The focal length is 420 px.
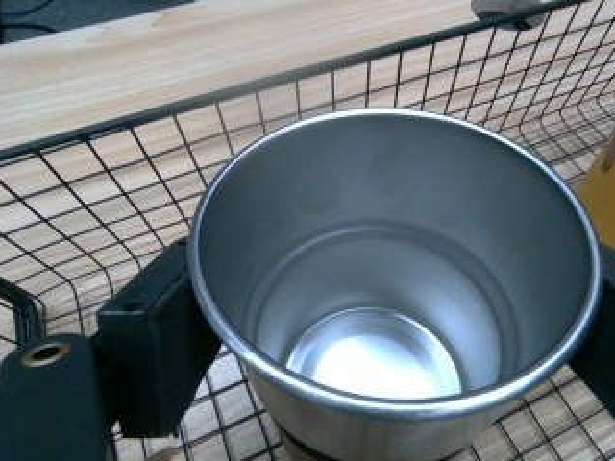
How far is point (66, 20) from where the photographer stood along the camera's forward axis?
1346mm

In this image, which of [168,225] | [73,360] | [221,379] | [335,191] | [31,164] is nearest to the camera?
[73,360]

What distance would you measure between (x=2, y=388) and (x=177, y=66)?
0.229 meters

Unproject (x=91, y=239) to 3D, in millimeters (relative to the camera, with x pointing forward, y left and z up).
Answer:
(194, 96, -4)

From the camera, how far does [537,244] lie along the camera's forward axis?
85 millimetres

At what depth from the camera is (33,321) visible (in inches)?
6.68

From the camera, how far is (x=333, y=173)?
0.102 m

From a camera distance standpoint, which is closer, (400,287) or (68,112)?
(400,287)

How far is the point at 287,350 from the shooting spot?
0.126 m

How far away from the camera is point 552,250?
81 millimetres

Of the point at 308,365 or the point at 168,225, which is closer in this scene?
the point at 308,365

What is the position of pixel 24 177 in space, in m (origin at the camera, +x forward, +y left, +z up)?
(0.212, 0.137, 0.026)

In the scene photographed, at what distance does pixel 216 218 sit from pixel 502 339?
0.071m

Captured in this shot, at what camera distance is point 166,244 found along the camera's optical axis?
0.190m

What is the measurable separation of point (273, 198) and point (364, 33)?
0.662 ft

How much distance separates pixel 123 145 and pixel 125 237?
56mm

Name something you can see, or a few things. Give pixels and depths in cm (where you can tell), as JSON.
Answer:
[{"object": "steel cup", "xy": [394, 289], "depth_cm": 13.2}, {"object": "basket", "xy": [77, 183]}]

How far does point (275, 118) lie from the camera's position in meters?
0.224
